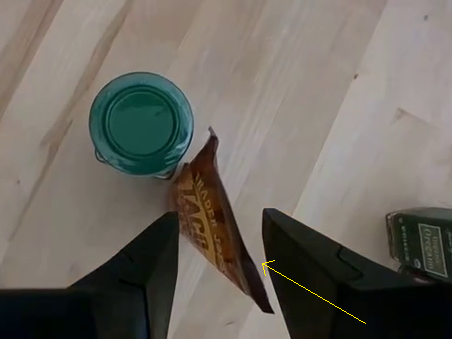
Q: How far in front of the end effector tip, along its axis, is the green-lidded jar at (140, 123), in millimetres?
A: 32 mm
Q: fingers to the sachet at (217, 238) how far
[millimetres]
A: 30 mm
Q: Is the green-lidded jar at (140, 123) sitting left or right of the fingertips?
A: left
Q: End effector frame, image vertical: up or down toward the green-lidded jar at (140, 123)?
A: up
